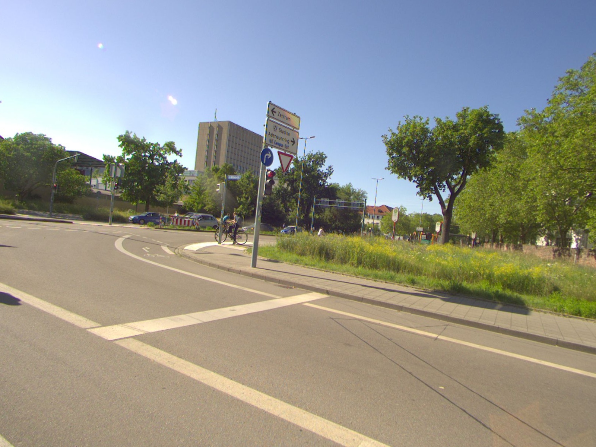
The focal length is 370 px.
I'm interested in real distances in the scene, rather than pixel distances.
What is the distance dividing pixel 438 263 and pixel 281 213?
219 feet

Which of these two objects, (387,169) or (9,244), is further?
(387,169)

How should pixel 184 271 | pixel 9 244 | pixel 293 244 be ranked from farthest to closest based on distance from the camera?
pixel 293 244, pixel 9 244, pixel 184 271

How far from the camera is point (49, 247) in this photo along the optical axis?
11.7 m

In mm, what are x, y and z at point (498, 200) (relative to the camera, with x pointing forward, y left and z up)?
(41584, -22550, 2430)

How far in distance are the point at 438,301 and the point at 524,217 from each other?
41485 millimetres

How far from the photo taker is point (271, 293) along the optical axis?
345 inches

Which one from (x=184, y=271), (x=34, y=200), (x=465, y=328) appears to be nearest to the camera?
(x=465, y=328)

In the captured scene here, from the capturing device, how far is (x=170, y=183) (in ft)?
151

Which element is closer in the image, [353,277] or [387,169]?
[353,277]

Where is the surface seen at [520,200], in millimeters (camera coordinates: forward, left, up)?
(41977, -25209, 2426)

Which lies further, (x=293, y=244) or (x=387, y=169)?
(x=387, y=169)

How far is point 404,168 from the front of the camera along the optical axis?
26.1 m

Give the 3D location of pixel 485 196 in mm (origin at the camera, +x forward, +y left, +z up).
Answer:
(50880, -25772, 3567)

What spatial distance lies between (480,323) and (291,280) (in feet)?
16.0

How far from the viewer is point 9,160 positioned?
1457 inches

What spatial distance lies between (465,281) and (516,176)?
32.8 metres

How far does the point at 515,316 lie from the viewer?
8776 mm

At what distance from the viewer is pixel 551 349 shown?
22.3ft

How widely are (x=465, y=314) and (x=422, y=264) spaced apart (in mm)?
5102

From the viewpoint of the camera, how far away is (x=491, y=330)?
25.1ft

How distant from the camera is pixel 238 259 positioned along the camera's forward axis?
13.9 m

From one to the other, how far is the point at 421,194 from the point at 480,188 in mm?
25266
